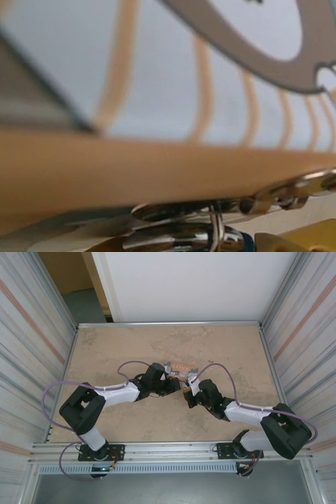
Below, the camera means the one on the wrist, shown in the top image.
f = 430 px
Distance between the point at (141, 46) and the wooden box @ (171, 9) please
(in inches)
0.3 inches
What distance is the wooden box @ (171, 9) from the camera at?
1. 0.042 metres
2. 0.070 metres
1
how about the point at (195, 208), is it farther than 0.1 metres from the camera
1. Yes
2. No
2
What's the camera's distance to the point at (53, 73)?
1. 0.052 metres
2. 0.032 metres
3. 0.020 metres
2
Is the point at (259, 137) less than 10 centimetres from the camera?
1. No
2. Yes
2
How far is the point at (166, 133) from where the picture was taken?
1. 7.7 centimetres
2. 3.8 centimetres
2
